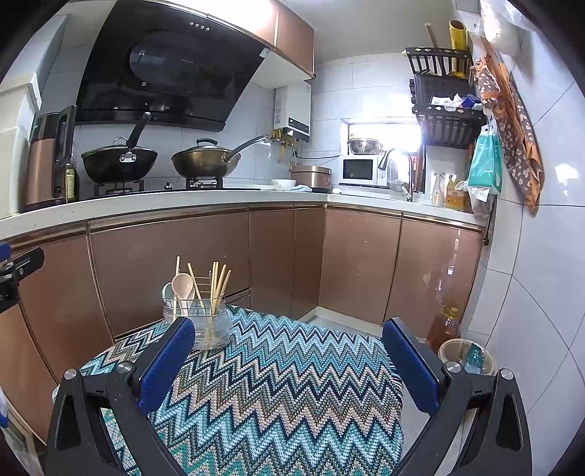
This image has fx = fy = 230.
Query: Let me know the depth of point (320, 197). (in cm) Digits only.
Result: 121.9
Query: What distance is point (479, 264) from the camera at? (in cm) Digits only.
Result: 80.6
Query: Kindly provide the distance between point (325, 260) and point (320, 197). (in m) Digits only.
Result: 0.390
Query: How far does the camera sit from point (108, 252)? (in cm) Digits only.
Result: 43.9
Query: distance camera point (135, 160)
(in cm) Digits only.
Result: 57.6
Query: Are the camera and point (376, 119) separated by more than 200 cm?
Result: no
